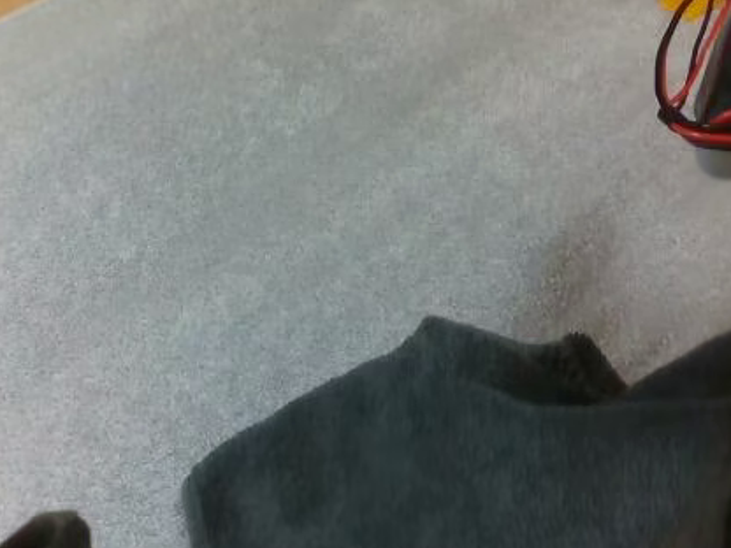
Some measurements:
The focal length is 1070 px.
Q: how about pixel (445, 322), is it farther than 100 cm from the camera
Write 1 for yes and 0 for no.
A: 0
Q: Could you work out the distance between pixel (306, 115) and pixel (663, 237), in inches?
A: 8.2 in.
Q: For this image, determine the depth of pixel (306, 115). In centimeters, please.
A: 61.2 cm.
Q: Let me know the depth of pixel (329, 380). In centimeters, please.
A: 48.3 cm.
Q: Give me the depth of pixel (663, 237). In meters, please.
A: 0.556 m.
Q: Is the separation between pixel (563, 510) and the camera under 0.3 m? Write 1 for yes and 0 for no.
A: 0
